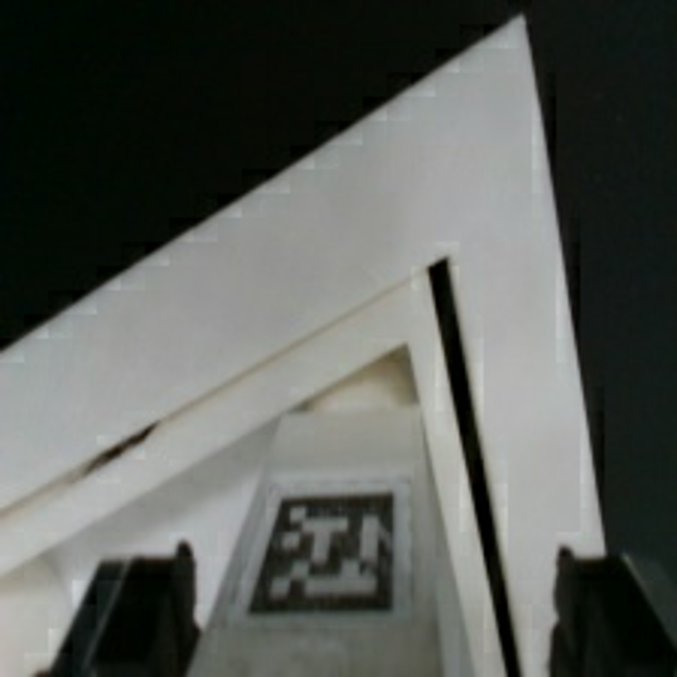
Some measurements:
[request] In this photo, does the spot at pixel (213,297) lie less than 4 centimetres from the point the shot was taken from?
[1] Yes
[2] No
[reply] 2
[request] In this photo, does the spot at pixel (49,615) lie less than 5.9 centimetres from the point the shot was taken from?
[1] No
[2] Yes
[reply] 1
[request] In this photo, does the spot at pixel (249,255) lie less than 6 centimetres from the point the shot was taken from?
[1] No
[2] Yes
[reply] 1
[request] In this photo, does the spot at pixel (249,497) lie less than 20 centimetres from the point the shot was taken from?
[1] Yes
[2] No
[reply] 1
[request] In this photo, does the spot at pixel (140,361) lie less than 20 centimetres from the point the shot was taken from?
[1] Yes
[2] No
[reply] 1
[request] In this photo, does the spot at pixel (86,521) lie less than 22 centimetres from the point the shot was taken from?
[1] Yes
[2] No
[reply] 1
